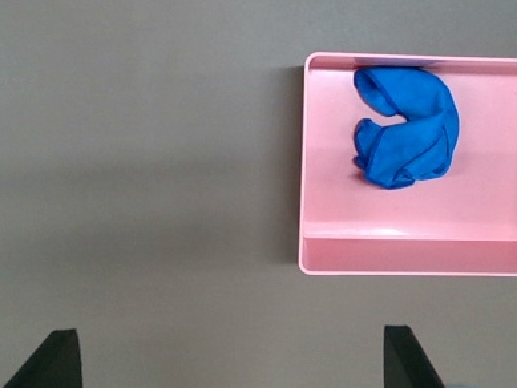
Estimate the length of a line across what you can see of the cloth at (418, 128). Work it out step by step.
Actual span ≈ 12.2 cm
Edges: (356, 128), (457, 128)
Span in the image = 457 - 356 = 101 px
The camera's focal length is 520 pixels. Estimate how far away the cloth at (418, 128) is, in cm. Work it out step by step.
Depth = focal length × actual span / span in the image = 520 × 12.2 / 101 = 62.8 cm
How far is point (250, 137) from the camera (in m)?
0.654
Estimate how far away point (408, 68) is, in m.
0.633
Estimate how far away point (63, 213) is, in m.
0.663
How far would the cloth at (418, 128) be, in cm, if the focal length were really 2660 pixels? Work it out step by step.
Depth = focal length × actual span / span in the image = 2660 × 12.2 / 101 = 321.3 cm
